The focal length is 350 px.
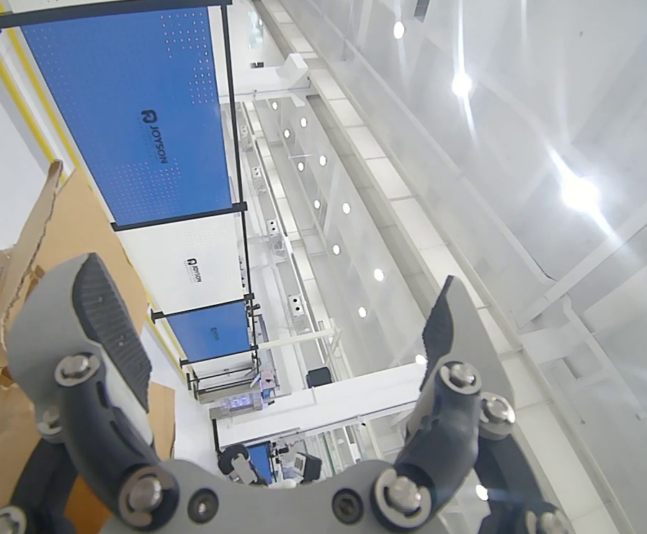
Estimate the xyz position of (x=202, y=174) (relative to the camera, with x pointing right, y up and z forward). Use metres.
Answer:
(-0.844, 0.662, 2.335)

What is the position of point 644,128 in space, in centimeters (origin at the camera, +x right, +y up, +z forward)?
(320.4, 137.9, 355.3)

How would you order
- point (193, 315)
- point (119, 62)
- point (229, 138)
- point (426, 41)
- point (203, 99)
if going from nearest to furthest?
1. point (119, 62)
2. point (203, 99)
3. point (229, 138)
4. point (193, 315)
5. point (426, 41)

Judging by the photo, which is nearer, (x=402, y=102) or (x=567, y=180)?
(x=567, y=180)

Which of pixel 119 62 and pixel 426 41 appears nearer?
pixel 119 62

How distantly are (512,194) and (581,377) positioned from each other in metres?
2.579

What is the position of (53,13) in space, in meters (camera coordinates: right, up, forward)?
(-1.286, 1.228, 1.410)

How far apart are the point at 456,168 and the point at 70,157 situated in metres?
5.423

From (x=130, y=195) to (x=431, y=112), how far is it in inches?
209.41

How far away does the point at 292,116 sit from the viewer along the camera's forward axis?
8.604 meters

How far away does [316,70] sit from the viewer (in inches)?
318.84

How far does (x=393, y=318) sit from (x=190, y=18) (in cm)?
615.7

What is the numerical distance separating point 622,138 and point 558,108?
802mm

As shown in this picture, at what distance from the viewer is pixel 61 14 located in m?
1.424

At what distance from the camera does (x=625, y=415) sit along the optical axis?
4285 mm

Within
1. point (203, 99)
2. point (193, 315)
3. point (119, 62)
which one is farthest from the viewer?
point (193, 315)

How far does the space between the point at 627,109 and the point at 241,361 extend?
17.122 ft

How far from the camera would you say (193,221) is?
2647mm

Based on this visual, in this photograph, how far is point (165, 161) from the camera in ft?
7.136

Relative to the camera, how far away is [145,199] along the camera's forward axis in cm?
234.9

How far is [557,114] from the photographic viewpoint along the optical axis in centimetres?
429.5

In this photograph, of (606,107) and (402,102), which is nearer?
(606,107)

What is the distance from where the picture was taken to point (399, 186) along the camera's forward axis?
6839 millimetres
